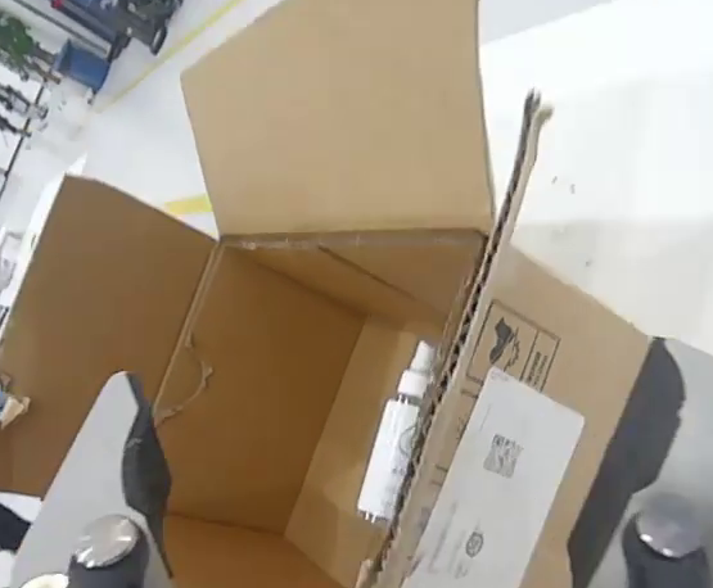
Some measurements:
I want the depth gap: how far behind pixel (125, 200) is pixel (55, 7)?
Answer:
506.2 cm.
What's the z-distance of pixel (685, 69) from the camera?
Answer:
40.1 cm.
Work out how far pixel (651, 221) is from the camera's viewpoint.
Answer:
37.7 cm.
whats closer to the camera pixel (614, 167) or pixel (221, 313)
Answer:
Pixel (614, 167).
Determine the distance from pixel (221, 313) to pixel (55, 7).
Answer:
609.9 cm.
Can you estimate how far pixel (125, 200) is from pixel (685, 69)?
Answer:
39.2 cm.
